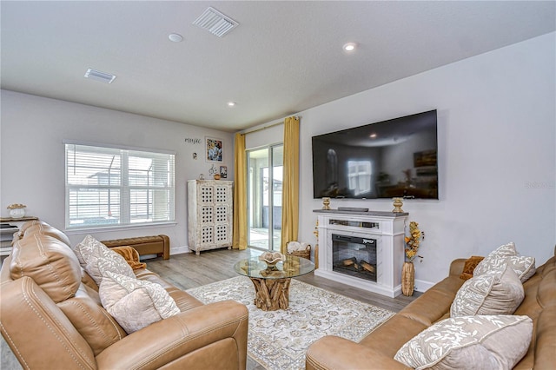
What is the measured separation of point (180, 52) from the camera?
9.39ft

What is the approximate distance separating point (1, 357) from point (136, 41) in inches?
107

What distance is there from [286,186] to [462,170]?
2792 mm

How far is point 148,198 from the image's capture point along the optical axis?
534cm

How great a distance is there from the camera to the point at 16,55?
2893mm

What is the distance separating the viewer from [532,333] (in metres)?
0.97

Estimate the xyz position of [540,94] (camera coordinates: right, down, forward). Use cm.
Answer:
(252, -87, 259)

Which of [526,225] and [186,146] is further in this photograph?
[186,146]

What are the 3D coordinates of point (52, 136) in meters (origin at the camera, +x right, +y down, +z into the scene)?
(-3.57, -0.76, 4.27)

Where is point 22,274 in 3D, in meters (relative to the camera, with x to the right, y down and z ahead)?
(-1.04, 0.36, 1.09)

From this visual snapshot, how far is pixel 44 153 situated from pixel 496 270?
566cm

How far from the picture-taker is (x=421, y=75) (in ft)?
11.1

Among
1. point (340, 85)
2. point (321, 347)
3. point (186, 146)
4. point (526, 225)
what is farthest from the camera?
point (186, 146)

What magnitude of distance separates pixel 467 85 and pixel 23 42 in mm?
4648

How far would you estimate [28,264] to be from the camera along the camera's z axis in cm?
111

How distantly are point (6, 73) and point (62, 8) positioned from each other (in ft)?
6.63

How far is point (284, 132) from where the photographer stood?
5.08m

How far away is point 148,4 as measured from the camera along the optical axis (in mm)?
2129

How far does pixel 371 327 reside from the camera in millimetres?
2441

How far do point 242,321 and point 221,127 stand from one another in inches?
200

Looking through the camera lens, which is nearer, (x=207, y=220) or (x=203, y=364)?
(x=203, y=364)

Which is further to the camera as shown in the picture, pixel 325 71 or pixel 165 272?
pixel 165 272

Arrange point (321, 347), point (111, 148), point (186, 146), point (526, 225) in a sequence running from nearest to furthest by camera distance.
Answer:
point (321, 347) < point (526, 225) < point (111, 148) < point (186, 146)
